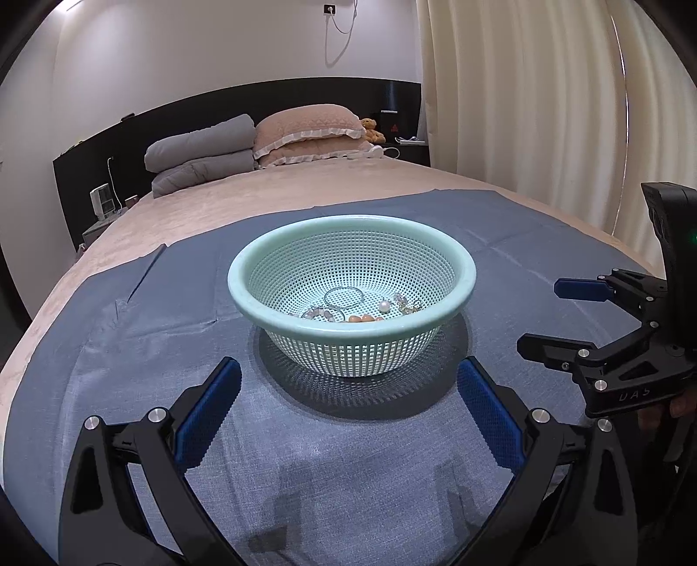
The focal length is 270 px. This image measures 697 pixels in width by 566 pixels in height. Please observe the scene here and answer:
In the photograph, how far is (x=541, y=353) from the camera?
4.76 inches

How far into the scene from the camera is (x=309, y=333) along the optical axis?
14.2 centimetres

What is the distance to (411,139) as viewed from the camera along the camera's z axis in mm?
1695

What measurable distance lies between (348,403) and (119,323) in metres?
0.317

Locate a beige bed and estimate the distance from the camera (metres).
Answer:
(261, 196), 0.711 metres

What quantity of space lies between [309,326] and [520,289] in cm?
27.9

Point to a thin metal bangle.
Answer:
(343, 297)

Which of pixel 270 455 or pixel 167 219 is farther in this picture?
pixel 167 219

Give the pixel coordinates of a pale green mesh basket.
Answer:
(435, 320)

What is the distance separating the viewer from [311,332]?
0.142 meters

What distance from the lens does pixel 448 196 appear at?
0.604 m

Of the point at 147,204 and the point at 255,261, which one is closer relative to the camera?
the point at 255,261

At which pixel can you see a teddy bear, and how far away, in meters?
(373, 130), 1.633 meters

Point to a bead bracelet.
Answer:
(322, 314)

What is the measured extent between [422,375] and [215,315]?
22.6 centimetres

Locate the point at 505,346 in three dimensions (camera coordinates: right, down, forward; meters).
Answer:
(0.151, 0.060, 0.218)

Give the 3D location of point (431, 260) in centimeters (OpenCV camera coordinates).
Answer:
(8.3, -2.3, 25.5)

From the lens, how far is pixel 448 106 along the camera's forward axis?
1.291 meters

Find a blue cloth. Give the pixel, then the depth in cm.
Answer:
(130, 348), 22.7 cm

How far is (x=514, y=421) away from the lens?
0.062m

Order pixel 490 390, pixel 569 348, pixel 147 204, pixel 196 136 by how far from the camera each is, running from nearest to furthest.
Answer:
1. pixel 490 390
2. pixel 569 348
3. pixel 147 204
4. pixel 196 136

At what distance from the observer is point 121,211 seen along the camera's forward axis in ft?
3.843

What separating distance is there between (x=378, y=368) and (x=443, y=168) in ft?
5.524
